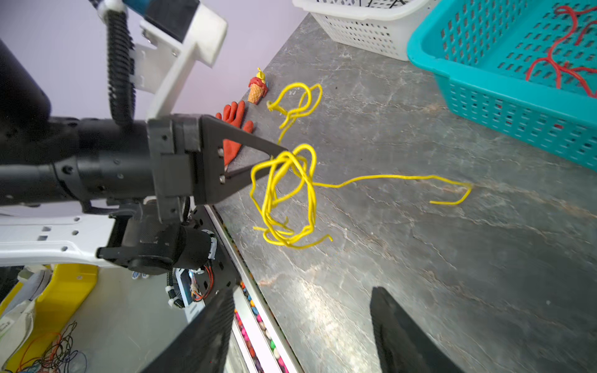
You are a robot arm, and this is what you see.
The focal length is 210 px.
closer one (the point at column 530, row 133, the point at column 392, row 130): The point at column 530, row 133
closer one (the point at column 118, row 26, the point at column 284, row 287): The point at column 118, row 26
closer one (the point at column 431, row 267, the point at column 425, row 105): The point at column 431, row 267
spatial distance the point at column 284, row 287 to the point at column 431, row 267: 7.2 inches
lens-to-point at column 256, row 125 distance: 18.4 inches
Euclidean distance the point at column 425, row 105 to the point at column 392, row 130: 2.0 inches
